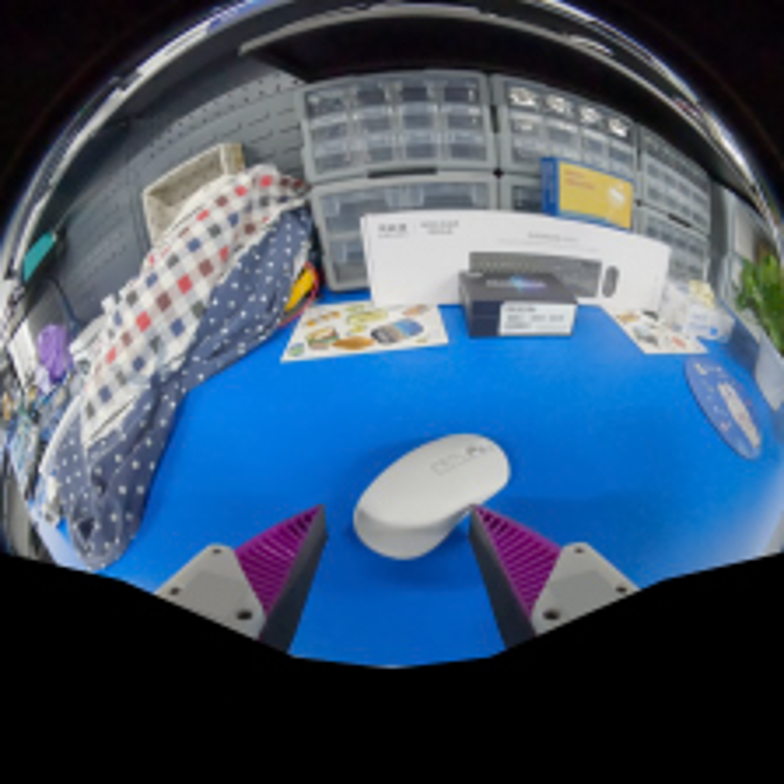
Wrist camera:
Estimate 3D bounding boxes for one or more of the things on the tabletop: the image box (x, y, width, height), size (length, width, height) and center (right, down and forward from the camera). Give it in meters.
- white computer mouse: [354, 434, 157, 126], [0.113, 0.059, 0.029], [0.028, 0.071, 0.204] m

